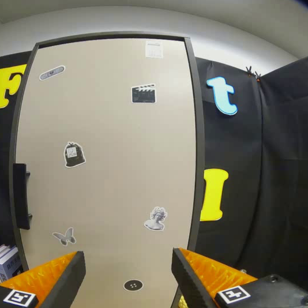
Work out how far the tall beige shoe cabinet at pixel (107,177) is from the camera's viewpoint. Roughly is fine.
Answer: About 278 millimetres
For this image, determine the depth of the dark handle at pixel (20,195). Roughly is fine.
Answer: About 248 millimetres
In this picture, how far from the camera is pixel (209,251)? Roughly is fine.
Answer: About 841 millimetres
how far is it pixel (52,236) to the dark handle at pixel (20,195)
Roughly is fine.
Answer: About 99 millimetres
Pixel (143,274) is how far from the camera? Roughly is fine.
Answer: About 268 millimetres
Is pixel (71,207) less than 100 millimetres out from the lens?
Answer: No
What's the range from the camera to pixel (52,236)? Roughly is fine.
Answer: About 259 millimetres
distance camera pixel (163,85)
Roughly is fine.
Answer: About 309 millimetres
